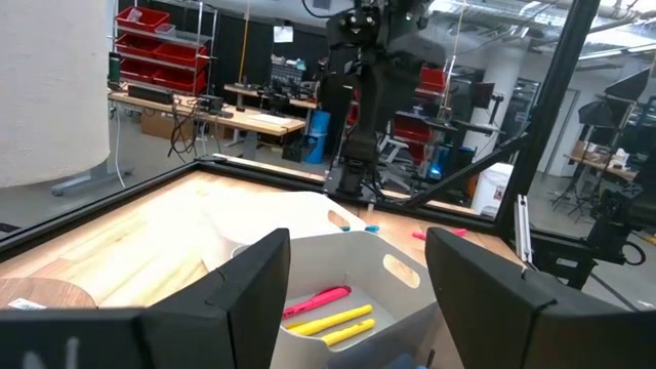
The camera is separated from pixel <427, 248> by 0.3 feet.
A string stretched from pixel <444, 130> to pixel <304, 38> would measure 7.5 feet.
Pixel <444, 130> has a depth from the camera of 13.0 feet.
